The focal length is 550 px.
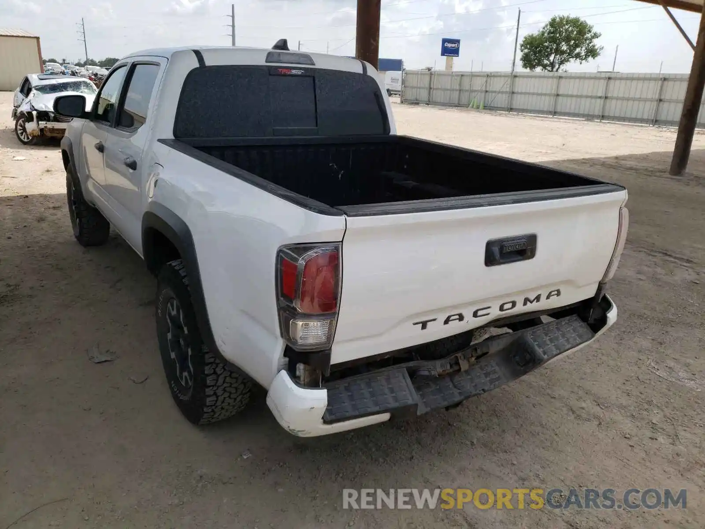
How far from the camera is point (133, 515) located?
2387 mm

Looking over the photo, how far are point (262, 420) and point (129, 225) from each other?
1678mm

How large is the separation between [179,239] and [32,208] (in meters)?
5.94

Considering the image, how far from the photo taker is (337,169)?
3975 millimetres

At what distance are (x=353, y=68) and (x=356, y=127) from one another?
416 millimetres

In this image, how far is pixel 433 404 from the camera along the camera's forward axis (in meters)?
2.38

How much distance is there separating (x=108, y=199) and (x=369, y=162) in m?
2.04

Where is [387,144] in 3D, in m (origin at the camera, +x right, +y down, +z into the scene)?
(0.26, -0.90, 4.13)

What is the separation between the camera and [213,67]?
3.40 meters

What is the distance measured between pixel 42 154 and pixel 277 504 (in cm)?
1184

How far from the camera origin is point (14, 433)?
288 cm

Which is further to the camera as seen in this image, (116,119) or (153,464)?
(116,119)

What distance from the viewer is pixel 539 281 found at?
8.14 feet

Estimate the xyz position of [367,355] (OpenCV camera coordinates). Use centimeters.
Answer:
(6, 36, 217)

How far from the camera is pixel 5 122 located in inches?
675

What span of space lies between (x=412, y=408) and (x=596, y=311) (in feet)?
4.31

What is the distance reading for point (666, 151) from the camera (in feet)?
53.2

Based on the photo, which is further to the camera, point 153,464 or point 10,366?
point 10,366

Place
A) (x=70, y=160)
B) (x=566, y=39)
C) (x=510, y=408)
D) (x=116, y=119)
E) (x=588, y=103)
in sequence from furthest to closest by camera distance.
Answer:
(x=566, y=39) > (x=588, y=103) > (x=70, y=160) > (x=116, y=119) > (x=510, y=408)

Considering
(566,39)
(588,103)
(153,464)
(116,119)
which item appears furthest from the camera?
(566,39)

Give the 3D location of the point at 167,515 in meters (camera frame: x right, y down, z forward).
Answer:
(-0.81, 1.10, 2.39)

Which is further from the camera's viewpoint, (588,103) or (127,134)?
(588,103)

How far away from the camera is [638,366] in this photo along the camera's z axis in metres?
3.75
